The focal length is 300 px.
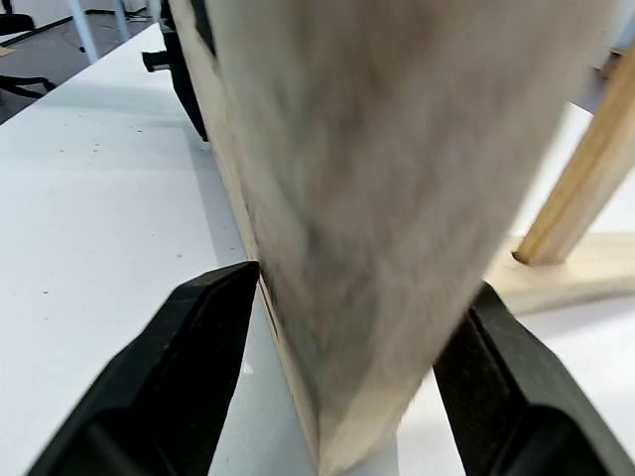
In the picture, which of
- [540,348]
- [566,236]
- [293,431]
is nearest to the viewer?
[540,348]

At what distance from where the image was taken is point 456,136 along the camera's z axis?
0.139ft

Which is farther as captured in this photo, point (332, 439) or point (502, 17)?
point (332, 439)

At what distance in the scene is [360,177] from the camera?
0.044 metres

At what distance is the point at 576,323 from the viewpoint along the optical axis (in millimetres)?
154

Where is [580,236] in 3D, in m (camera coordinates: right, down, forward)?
(0.125, -0.008, 0.149)

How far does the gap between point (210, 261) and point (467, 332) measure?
0.454ft

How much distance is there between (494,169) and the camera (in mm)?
48

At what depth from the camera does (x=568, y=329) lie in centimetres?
15.0

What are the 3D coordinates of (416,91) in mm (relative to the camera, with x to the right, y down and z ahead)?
(11, -20, 38)

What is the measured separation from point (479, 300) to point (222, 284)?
2.40 inches

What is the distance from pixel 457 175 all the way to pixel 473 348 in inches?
1.46

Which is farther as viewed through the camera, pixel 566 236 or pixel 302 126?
pixel 566 236

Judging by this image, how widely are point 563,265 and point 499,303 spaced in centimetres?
13.1

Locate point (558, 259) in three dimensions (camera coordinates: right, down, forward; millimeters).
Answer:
(121, 4, 159)

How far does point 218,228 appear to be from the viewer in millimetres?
185

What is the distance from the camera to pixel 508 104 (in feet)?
0.137

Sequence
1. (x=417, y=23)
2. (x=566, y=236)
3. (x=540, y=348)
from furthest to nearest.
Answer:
1. (x=566, y=236)
2. (x=540, y=348)
3. (x=417, y=23)

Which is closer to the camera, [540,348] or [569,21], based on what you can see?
[569,21]

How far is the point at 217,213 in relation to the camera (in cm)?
19.5

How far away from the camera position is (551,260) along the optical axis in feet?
0.520

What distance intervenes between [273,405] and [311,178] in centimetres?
9.6
